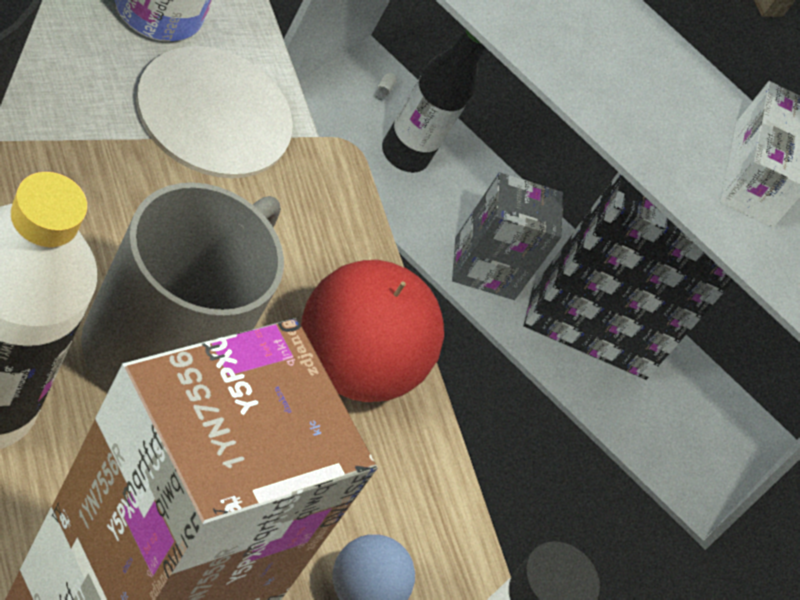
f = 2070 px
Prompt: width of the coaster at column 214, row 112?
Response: ~3.5 in

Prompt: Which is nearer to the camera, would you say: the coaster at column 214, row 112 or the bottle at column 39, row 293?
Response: the bottle

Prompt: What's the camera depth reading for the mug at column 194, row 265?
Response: ~41.2 in

